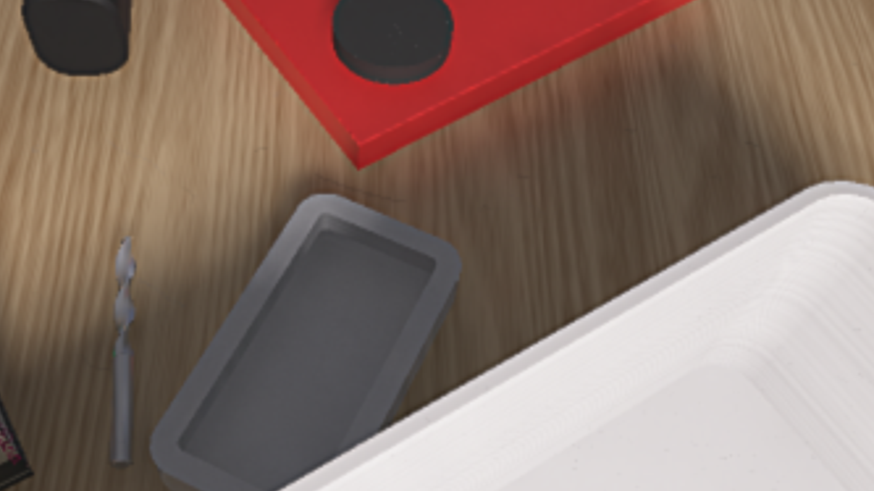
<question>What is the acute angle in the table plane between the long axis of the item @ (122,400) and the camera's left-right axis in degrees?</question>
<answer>82</answer>
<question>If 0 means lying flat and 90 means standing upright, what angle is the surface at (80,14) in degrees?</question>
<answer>90</answer>
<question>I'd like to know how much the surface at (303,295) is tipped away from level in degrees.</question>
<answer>1</answer>
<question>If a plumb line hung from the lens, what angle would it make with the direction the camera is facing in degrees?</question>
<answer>33</answer>
